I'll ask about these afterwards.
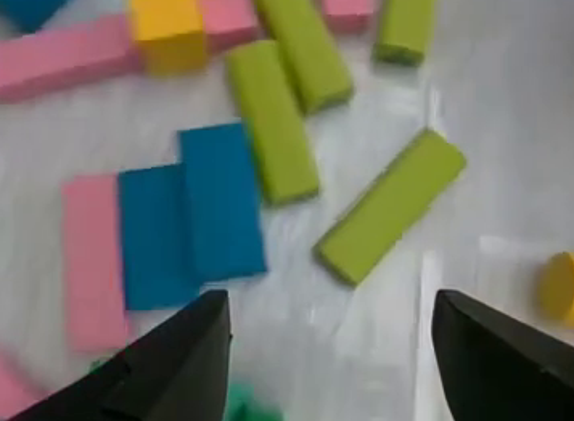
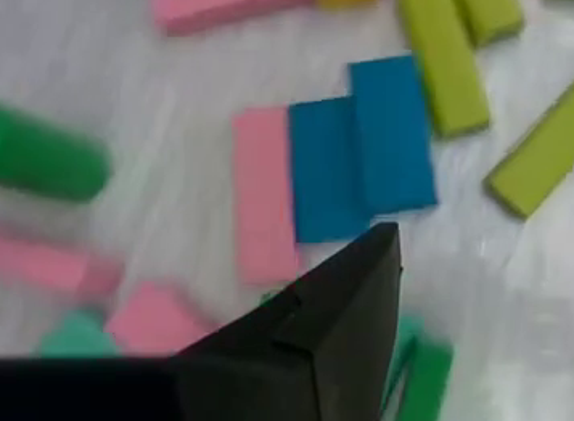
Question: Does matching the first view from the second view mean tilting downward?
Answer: no

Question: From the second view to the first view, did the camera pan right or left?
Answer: right

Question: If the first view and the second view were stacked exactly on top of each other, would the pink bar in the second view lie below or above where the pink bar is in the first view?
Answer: above

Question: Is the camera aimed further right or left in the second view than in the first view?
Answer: left

